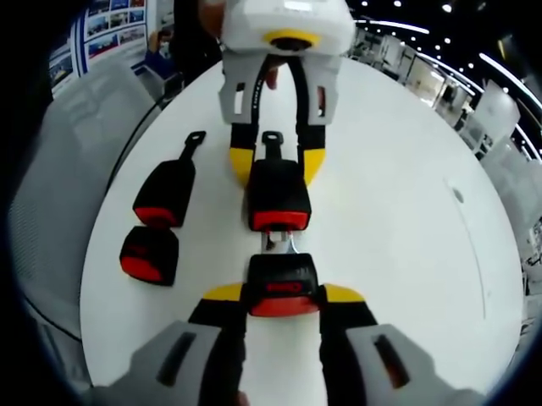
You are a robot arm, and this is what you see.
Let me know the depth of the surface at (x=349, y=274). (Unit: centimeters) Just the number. 14.1
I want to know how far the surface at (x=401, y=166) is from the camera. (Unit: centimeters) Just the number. 23.4
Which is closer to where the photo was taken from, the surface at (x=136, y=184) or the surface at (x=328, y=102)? surface at (x=328, y=102)
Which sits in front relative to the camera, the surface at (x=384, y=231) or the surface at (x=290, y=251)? surface at (x=290, y=251)
